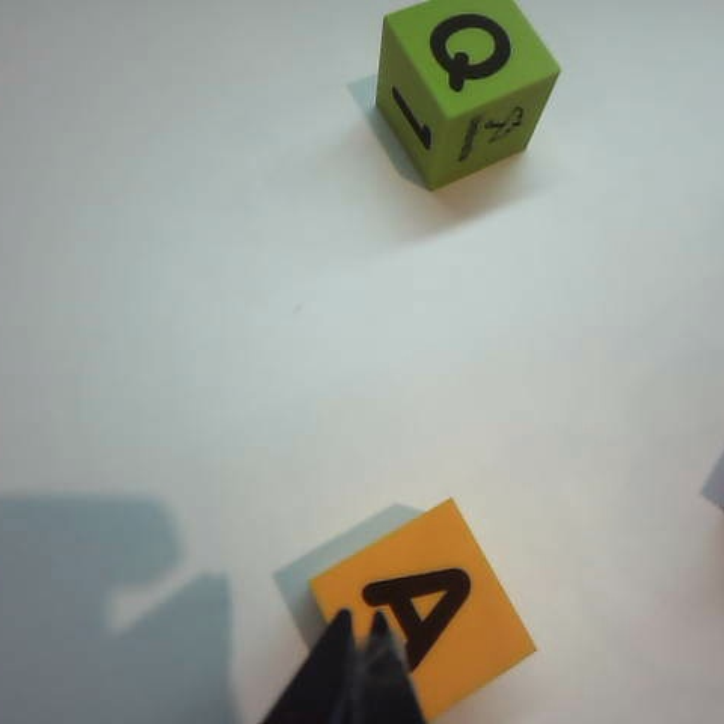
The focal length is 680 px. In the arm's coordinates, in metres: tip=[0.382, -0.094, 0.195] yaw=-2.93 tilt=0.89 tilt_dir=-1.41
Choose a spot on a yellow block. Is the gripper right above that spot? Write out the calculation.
Yellow block: at (424, 573)
Where the gripper would land: (366, 640)
Error right in the image ≈ 0.016 m
Error up in the image ≈ 0.018 m
Image right, in the arm's axes = (cos(yaw), sin(yaw)) = (cos(-2.93), sin(-2.93)) = (-0.978, -0.210)
Image up, in the arm's axes = (-sin(yaw), cos(yaw)) = (0.210, -0.978)
Move = error right × image right + error up × image up = 0.016 × (-0.978, -0.210) + 0.018 × (0.210, -0.978) = (-0.012, -0.021) m
New position = tip + move = (0.382, -0.094) + (-0.012, -0.021) = (0.370, -0.115) m
Distance to move = √((-0.012)² + (-0.021)²) = 0.024 m
Lined up (within 0.02 m)? 0.024 ≥ 0.02, so no
